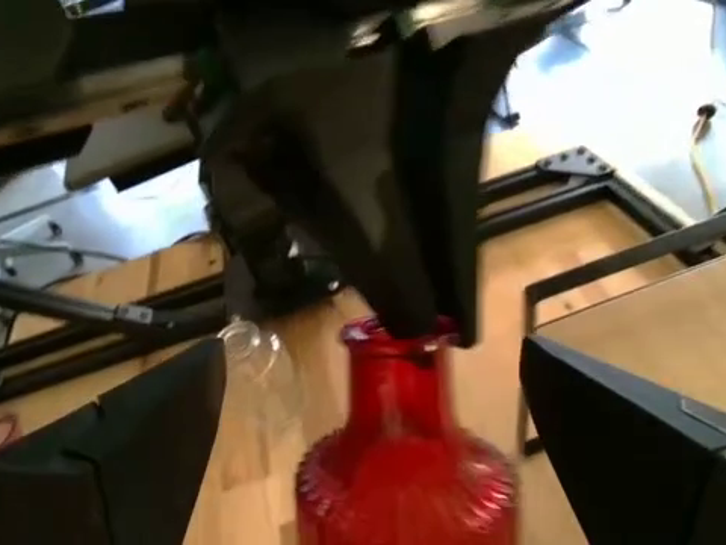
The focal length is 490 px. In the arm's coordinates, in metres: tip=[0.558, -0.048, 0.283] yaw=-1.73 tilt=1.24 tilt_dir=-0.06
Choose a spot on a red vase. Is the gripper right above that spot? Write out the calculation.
Red vase: pixel (404, 483)
Where the gripper would land: (388, 393)
Error right in the picture ≈ 0.001 m
Error up in the picture ≈ -0.018 m
Picture right, in the arm's axes = (cos(yaw), sin(yaw)) = (cos(-1.73), sin(-1.73)) = (-0.159, -0.987)
Picture up, in the arm's axes = (-sin(yaw), cos(yaw)) = (0.987, -0.159)
Move = error right × picture right + error up × picture up = 0.001 × (-0.159, -0.987) + (-0.018) × (0.987, -0.159) = (-0.018, 0.002) m
Target = tip + move = (0.558, -0.048) + (-0.018, 0.002) = (0.540, -0.046) m
Length of the move = √((-0.018)² + 0.002²) = 0.018 m
Lined up (within 0.02 m)? 0.018 < 0.02, so yes
